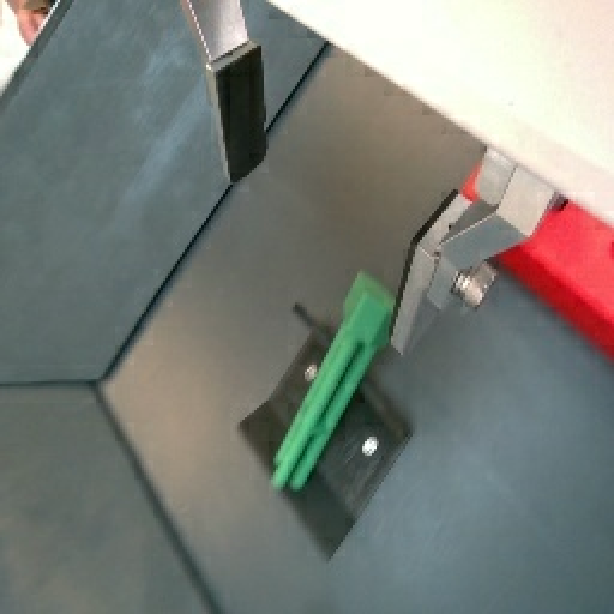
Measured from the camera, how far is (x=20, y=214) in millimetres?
393

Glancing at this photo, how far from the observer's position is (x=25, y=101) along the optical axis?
1.227 ft

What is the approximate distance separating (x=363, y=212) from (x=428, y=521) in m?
0.229

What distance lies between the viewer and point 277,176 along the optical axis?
0.429 meters

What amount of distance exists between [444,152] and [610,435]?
0.233 m

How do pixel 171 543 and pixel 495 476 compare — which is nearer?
pixel 495 476

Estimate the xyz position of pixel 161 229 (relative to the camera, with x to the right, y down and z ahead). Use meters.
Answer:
(-0.159, -0.067, 0.430)

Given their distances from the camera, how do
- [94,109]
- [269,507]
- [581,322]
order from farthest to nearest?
[94,109], [269,507], [581,322]

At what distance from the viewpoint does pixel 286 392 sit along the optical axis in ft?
1.227

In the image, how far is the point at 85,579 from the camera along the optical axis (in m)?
0.344

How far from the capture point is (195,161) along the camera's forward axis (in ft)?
1.391

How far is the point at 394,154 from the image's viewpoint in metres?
0.391

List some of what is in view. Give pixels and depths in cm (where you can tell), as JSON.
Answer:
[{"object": "board", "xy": [572, 260], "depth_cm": 28.0}, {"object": "fixture", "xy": [336, 428]}]

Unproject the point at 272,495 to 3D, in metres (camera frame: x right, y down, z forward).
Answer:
(-0.027, 0.139, 0.368)

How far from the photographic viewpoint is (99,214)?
41.1cm

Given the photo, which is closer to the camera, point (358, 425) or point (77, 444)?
point (358, 425)

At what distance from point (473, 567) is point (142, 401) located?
358 mm

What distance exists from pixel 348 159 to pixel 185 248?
0.665ft
